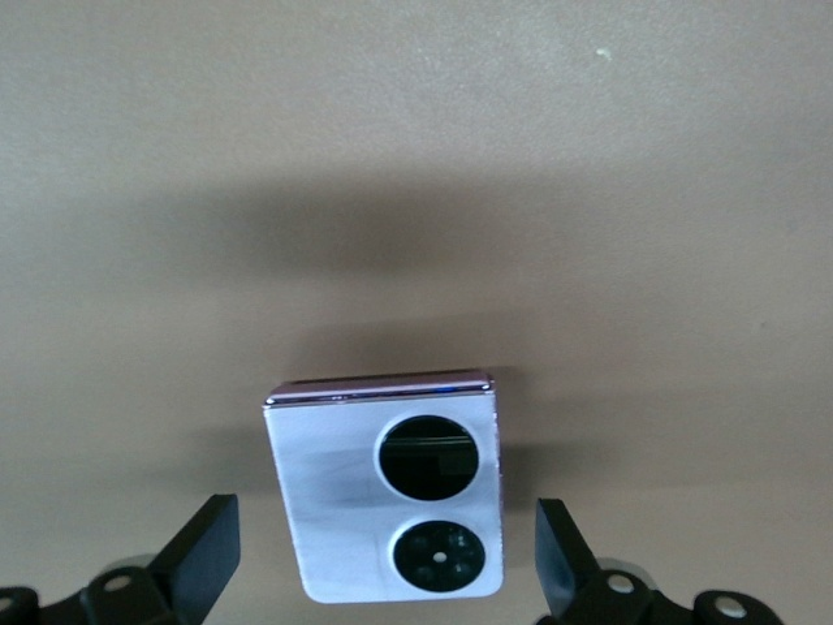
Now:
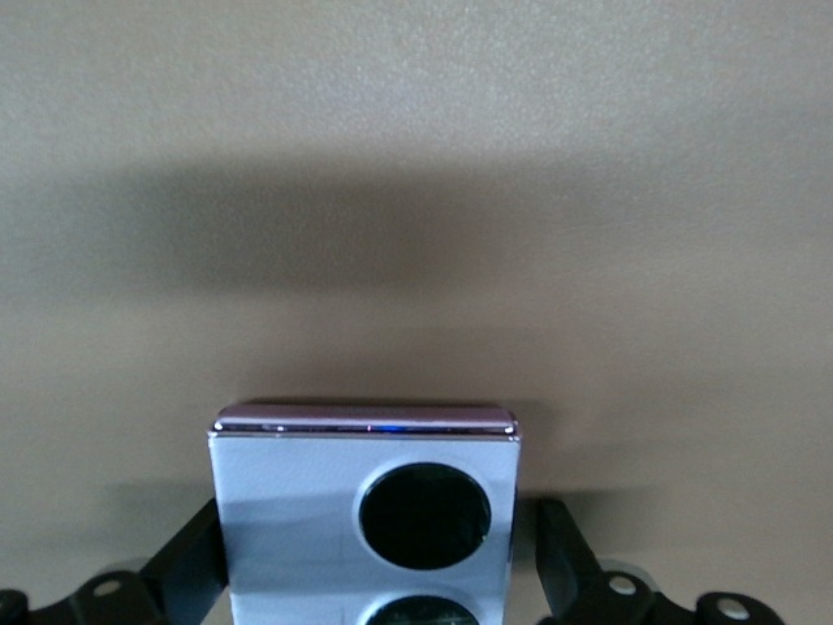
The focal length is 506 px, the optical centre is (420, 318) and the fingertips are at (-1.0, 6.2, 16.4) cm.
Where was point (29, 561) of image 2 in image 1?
[134, 495]
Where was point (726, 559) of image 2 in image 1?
[681, 500]
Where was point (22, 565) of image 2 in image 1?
[131, 496]
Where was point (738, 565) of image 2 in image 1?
[691, 506]
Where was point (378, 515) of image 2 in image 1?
[394, 459]
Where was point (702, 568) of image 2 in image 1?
[661, 508]
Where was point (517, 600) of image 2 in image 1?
[514, 537]
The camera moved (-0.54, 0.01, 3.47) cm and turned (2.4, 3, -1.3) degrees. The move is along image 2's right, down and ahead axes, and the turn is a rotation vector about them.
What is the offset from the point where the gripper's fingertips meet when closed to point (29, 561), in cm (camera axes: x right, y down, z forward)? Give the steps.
Same point in image 1: (134, 495)
Lens distortion: small
Corrected for the turn = (134, 495) rotated by (-2.4, -3, 1.3) degrees = (89, 518)
Parallax in x = 89 − 29 = 60 px
Pixels from centre = 89 − 420 = -331 px
Depth = (focal length × move right − pixels from centre × move ahead) / parallax = (506 × (-0.54) − (-331) × 3.47) / 60 = (-273.24 − (-1148.57)) / 60 = 875.33 / 60 = 14.6 cm
Right of the camera = (x − centre x) × depth / focal length = (29 − 420) × 14.6 / 506 = -11.3 cm
Down from the camera = (y − centre y) × depth / focal length = (561 − 318) × 14.6 / 506 = 7.0 cm
Offset = (right, down, depth) − fingertips = (-11.3, 7.0, 14.6) − (-1.0, 6.2, 16.4) = (-10.3, 0.8, -1.8) cm
Between the fingers? no
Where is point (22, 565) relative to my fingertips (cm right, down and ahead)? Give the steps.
Same point in image 1: (131, 496)
Lens distortion: small
Corrected for the turn = (131, 496) rotated by (-2.4, -3, 1.3) degrees = (85, 519)
Parallax in x = 85 − 22 = 63 px
Pixels from centre = 85 − 420 = -335 px
Depth = (focal length × move right − pixels from centre × move ahead) / parallax = (506 × (-0.54) − (-335) × 3.47) / 63 = (-273.24 − (-1162.45)) / 63 = 889.21 / 63 = 14.1 cm
Right of the camera ≈ -11.2 cm
Down from the camera ≈ 7.0 cm
Offset = (right, down, depth) − fingertips = (-11.2, 7.0, 14.1) − (-1.0, 6.2, 16.4) = (-10.2, 0.8, -2.3) cm
Between the fingers? no
